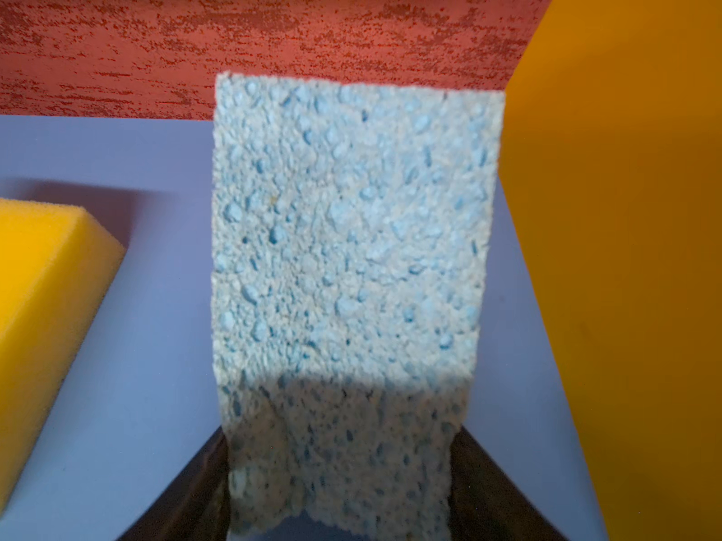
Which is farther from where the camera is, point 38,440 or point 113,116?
point 113,116

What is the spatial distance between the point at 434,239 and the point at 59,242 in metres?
0.130

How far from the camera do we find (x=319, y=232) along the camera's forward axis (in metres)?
0.073

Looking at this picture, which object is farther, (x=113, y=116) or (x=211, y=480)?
(x=113, y=116)

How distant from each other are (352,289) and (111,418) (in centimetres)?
10.6

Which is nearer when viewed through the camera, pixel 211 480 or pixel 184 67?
pixel 211 480

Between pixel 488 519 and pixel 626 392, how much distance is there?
7.0 cm

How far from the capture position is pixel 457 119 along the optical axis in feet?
0.229

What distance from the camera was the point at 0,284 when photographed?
0.091 metres

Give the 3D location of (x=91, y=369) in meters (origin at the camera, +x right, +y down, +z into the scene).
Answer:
(-0.106, 0.036, 0.111)

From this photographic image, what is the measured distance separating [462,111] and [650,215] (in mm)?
72

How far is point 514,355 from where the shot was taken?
0.438 feet

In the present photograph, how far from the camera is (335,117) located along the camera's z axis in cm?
6.9

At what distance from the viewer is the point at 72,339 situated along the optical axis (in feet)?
0.358

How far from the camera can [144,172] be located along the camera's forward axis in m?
0.151

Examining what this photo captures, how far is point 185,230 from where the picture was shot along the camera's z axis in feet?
0.458

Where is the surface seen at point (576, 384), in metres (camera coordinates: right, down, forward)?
(0.081, 0.040, 0.124)
